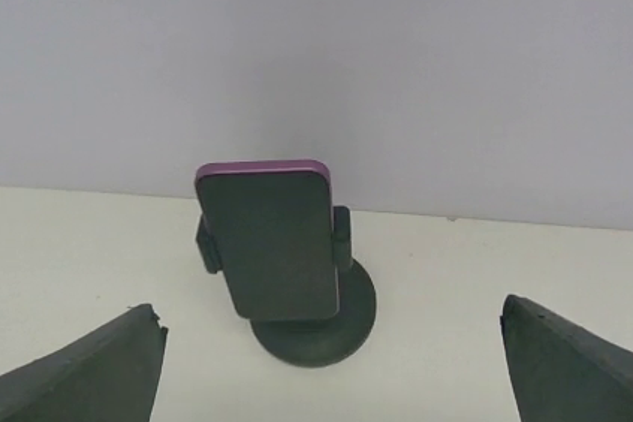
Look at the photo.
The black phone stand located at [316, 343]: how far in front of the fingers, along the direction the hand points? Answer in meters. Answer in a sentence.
The axial distance from the jaws to the black phone stand located at [316, 343] is 0.164 m.
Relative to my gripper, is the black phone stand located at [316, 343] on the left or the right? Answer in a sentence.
The black phone stand located at [316, 343] is positioned to the gripper's left.
